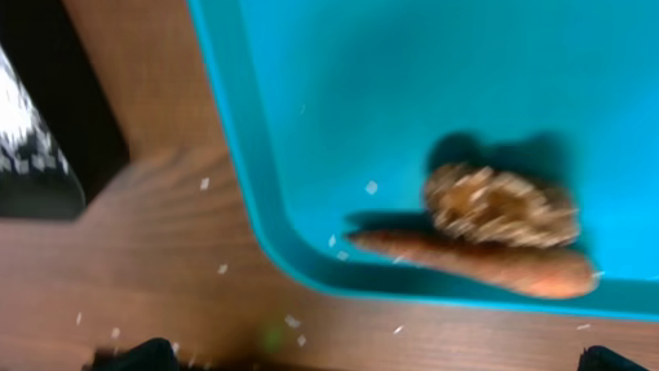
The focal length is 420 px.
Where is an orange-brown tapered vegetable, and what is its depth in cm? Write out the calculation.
Position in the image: (551, 273)
Edge pixels: (377, 253), (598, 278)
Apparent size = sqrt((598 - 377)**2 + (278 - 253)**2) = 222 px
True size ~ 10.6 cm
Depth = focal length * true size / apparent size = 420 * 10.6 / 222 = 20.1 cm
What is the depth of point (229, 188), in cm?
23.8
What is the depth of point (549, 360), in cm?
26.4
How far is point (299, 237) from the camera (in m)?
0.24
